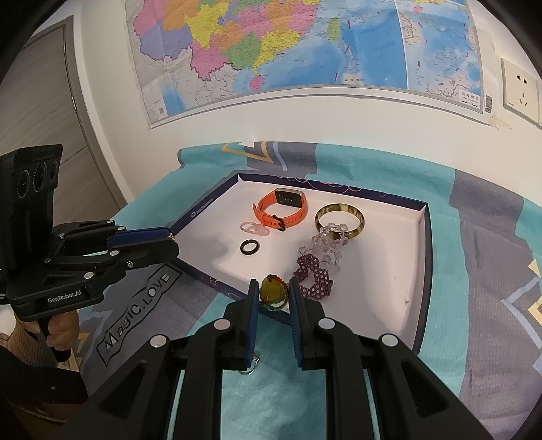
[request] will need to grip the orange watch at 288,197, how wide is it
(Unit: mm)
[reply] It measures about 68mm.
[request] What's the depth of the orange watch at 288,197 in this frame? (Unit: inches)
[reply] Around 11.1in.
